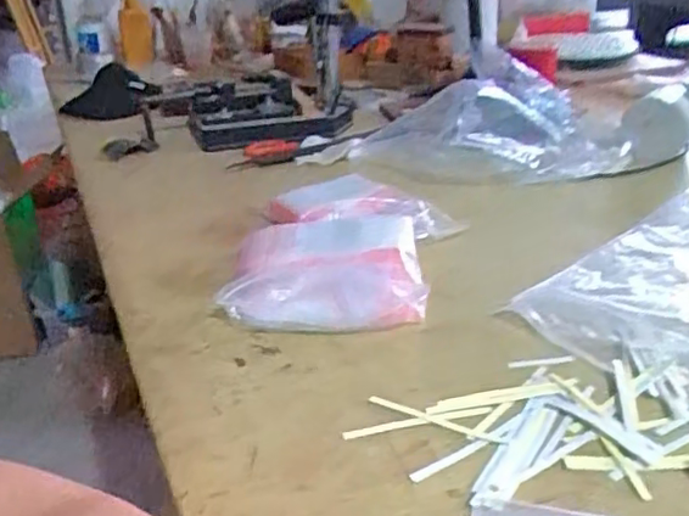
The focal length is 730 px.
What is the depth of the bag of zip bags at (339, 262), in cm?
66.4
